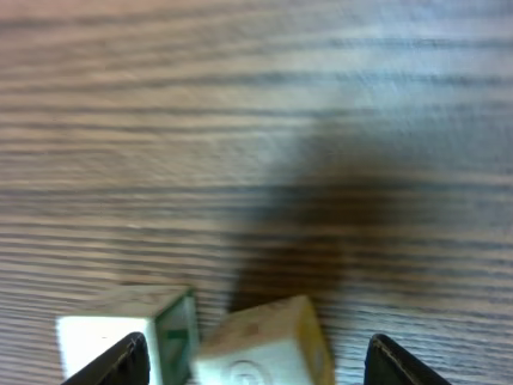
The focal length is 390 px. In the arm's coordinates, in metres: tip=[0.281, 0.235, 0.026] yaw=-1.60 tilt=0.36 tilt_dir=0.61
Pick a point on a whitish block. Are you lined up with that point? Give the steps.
Whitish block: at (264, 371)
Spot straight below the gripper: (257, 349)
Offset right in the picture ~ 0.002 m
Offset up in the picture ~ -0.005 m
Picture right, in the arm's axes = (cos(yaw), sin(yaw)) = (cos(-1.60), sin(-1.60)) = (-0.029, -1.000)
Picture up, in the arm's axes = (-sin(yaw), cos(yaw)) = (1.000, -0.029)
Move = offset right * picture right + offset up * picture up = 0.002 * (-0.029, -1.000) + (-0.005) * (1.000, -0.029) = (-0.005, -0.002) m
Target = tip + move = (0.281, 0.235) + (-0.005, -0.002) = (0.276, 0.233) m
Length of the move = sqrt((-0.005)**2 + (-0.002)**2) = 0.005 m
Lined up (within 0.02 m)? 0.005 < 0.02, so yes
